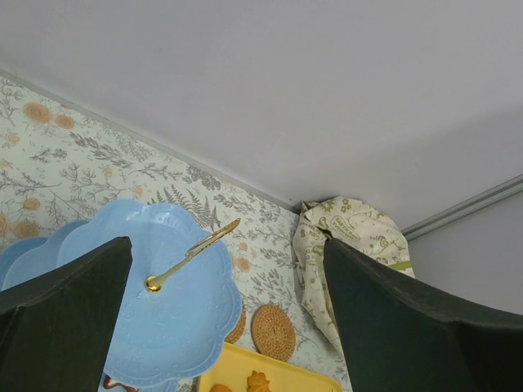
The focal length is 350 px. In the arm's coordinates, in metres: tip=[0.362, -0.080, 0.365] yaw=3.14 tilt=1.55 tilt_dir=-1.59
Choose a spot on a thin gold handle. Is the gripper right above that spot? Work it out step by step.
Thin gold handle: at (155, 281)
Where the gripper would land: (33, 381)
Gap right in the image ≈ 0.033 m
Gap up in the image ≈ 0.048 m
Image right, in the arm's axes = (cos(yaw), sin(yaw)) = (cos(3.14), sin(3.14)) = (-1.000, 0.002)
Image up, in the arm's axes = (-sin(yaw), cos(yaw)) = (-0.002, -1.000)
Move = gap right * image right + gap up * image up = 0.033 * (-1.000, 0.002) + 0.048 * (-0.002, -1.000) = (-0.033, -0.048) m
Goal = tip + move = (0.362, -0.080) + (-0.033, -0.048) = (0.329, -0.128) m
Distance to move = sqrt((-0.033)^2 + (-0.048)^2) = 0.058 m
Lined up (within 0.02 m)? 0.058 >= 0.02, so no
